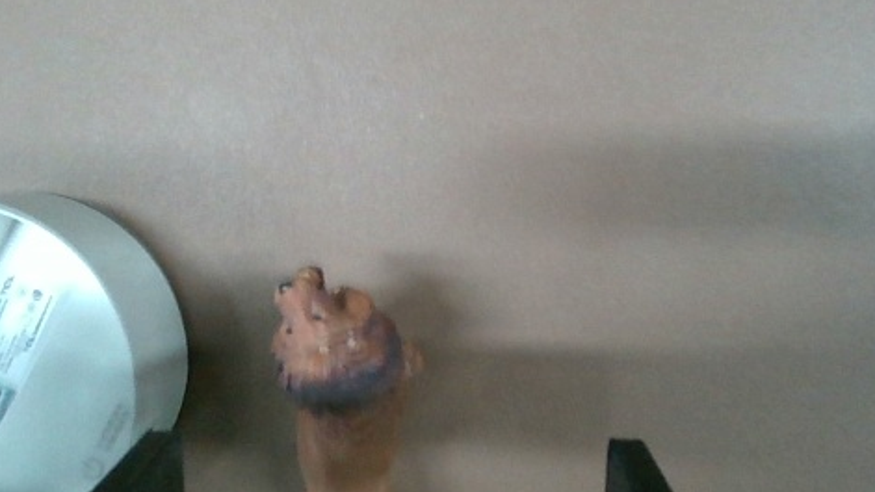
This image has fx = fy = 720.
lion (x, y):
340,439
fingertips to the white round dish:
4.6 in
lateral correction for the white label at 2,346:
left by 5.2 in
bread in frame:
false
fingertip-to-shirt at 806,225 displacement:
not found
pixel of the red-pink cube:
not in view
